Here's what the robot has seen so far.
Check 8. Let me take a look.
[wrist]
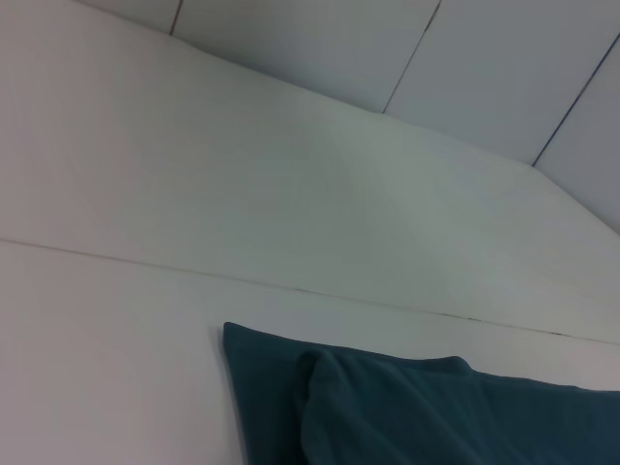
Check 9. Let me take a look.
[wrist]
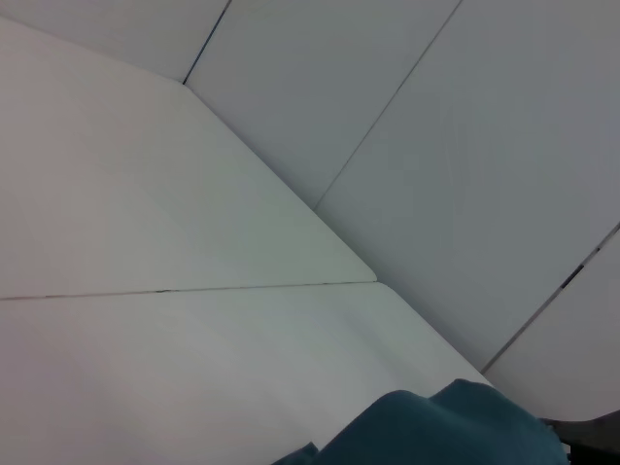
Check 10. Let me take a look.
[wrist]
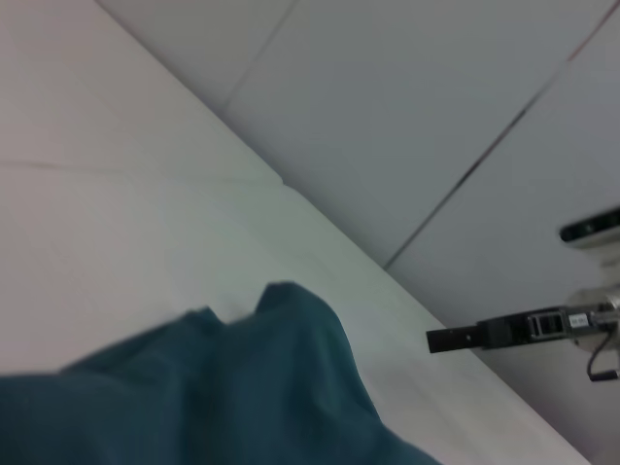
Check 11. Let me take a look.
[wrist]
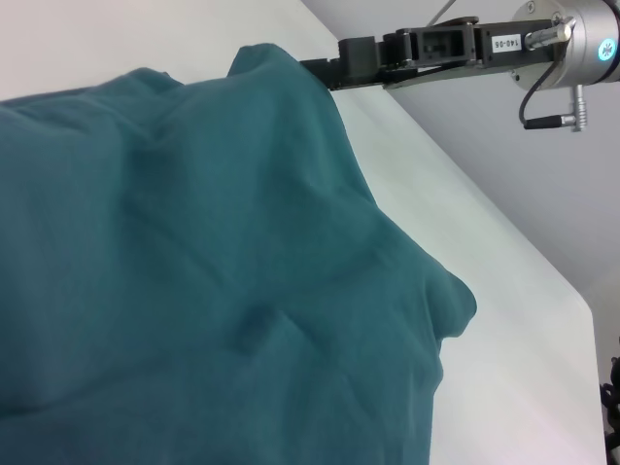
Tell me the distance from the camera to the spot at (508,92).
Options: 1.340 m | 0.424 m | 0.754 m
0.754 m
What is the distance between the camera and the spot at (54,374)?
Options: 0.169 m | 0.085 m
0.169 m
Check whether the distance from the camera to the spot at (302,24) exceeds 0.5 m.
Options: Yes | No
Yes
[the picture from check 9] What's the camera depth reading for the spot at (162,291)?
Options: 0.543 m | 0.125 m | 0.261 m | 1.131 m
0.543 m
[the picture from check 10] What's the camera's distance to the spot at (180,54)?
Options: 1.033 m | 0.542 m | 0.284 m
1.033 m
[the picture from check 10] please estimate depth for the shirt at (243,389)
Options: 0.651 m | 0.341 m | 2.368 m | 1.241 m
0.341 m
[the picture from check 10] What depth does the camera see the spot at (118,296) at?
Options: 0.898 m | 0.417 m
0.417 m
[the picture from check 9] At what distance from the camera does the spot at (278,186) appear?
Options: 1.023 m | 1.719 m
1.023 m
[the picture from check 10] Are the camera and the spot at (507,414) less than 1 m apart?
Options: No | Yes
Yes
